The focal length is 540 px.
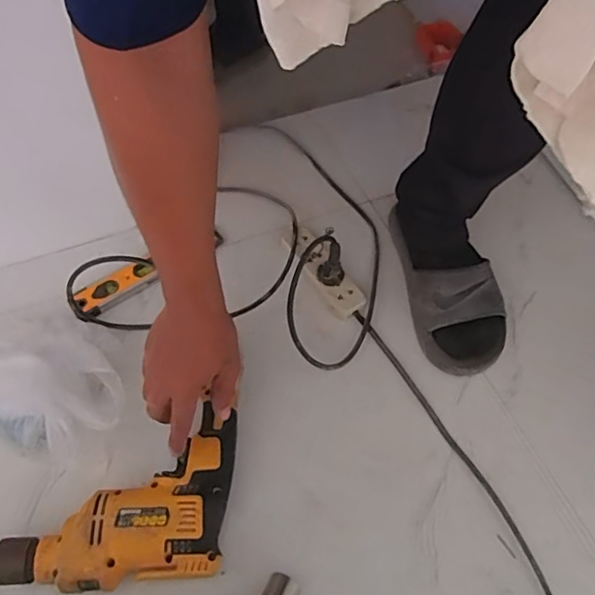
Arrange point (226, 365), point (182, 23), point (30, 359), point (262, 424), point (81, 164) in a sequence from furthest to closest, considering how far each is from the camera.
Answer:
1. point (81, 164)
2. point (262, 424)
3. point (30, 359)
4. point (226, 365)
5. point (182, 23)

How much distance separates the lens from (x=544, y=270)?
77.3 cm

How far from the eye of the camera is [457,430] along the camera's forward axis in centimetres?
65.6

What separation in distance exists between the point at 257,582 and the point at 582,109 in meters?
0.516

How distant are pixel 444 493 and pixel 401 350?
16.7 centimetres

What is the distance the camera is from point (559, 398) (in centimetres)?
69.1

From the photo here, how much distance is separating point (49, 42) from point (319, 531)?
679 mm

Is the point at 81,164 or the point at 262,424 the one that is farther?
the point at 81,164

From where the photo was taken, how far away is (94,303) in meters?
0.688

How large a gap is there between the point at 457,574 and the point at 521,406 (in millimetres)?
206

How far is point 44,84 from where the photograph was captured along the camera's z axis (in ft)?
2.221

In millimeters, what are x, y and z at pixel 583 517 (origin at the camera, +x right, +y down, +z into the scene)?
(296, 228, 622)

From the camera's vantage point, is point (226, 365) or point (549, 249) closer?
point (226, 365)

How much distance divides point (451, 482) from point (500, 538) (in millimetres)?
67

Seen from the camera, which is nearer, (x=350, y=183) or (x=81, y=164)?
(x=81, y=164)

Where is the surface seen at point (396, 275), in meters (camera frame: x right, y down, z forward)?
(0.130, -0.034, 0.751)

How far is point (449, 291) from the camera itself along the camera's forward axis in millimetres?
681

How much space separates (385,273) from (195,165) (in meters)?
0.411

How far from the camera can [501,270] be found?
0.789 metres

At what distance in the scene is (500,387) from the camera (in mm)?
686

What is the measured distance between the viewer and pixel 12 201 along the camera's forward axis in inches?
27.74

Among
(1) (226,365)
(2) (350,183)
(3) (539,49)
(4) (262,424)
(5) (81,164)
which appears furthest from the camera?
(2) (350,183)

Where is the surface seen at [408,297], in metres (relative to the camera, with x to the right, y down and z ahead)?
(0.140, -0.004, 0.727)
